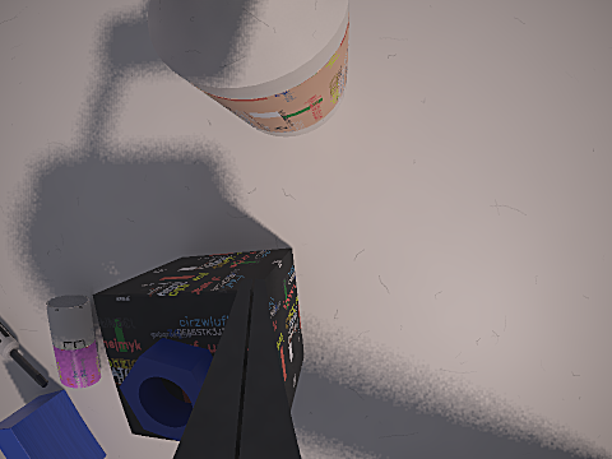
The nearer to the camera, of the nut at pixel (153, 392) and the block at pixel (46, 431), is the nut.
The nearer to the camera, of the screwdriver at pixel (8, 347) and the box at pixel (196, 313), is the box.
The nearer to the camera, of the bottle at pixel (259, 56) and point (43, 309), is the bottle at pixel (259, 56).
